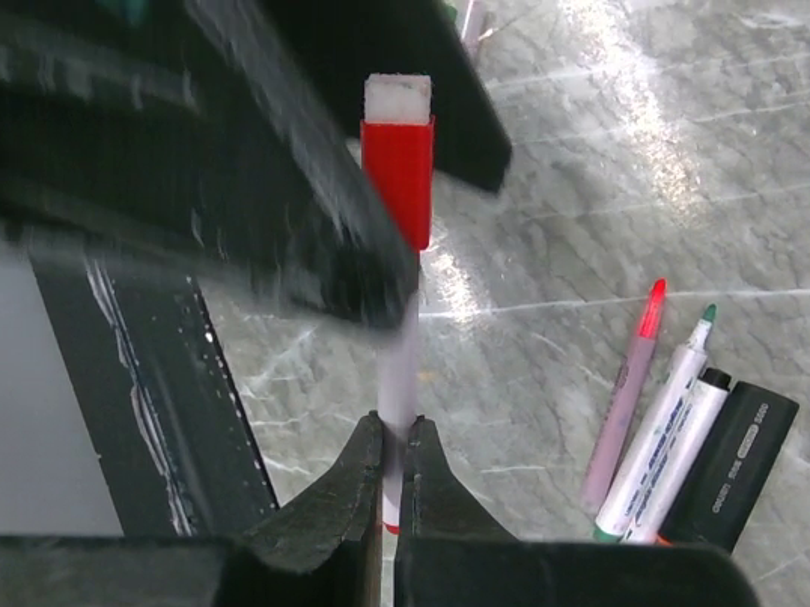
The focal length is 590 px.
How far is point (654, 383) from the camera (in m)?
0.252
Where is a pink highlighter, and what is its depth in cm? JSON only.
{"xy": [634, 372], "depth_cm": 25.0}
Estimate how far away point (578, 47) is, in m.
0.264
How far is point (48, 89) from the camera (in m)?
0.075
